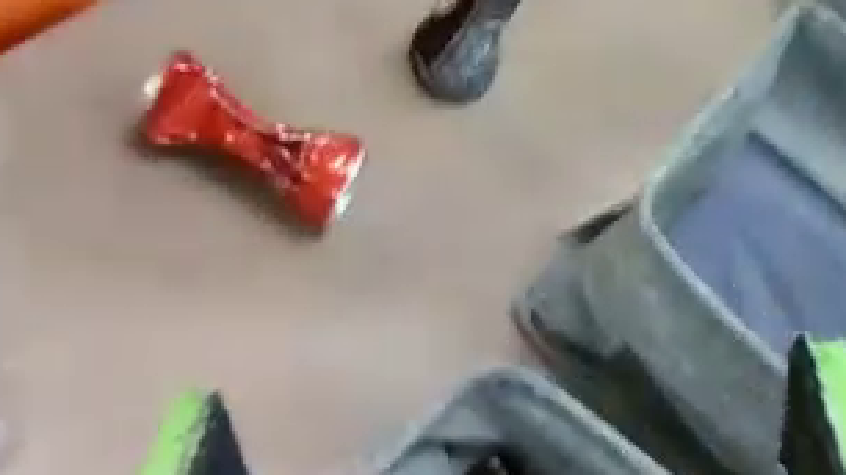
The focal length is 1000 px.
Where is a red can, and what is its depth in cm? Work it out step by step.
Location: (250, 142)
Edges: (145, 90), (352, 195)
Size in pixels = sqrt((352 - 145)^2 + (195 - 90)^2) = 232 px
Real size ≈ 12.3 cm
Depth = focal length * real size / size in pixels = 1000 * 12.3 / 232 = 53.0 cm
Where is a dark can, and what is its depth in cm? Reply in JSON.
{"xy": [482, 1], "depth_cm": 56.8}
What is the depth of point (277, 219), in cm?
52.7
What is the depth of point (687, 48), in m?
0.74
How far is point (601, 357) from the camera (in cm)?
49.4
